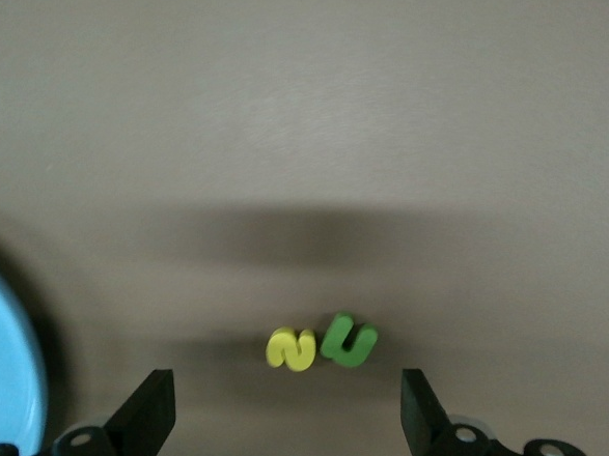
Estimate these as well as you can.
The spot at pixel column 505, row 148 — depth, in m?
0.197 metres.
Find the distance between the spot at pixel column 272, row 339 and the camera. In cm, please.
20.7 centimetres.
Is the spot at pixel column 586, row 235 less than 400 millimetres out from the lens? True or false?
True.
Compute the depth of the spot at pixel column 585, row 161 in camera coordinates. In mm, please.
197 millimetres.
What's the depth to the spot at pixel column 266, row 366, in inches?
8.5 inches.
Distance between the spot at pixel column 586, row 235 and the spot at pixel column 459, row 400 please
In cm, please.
11.0 centimetres.
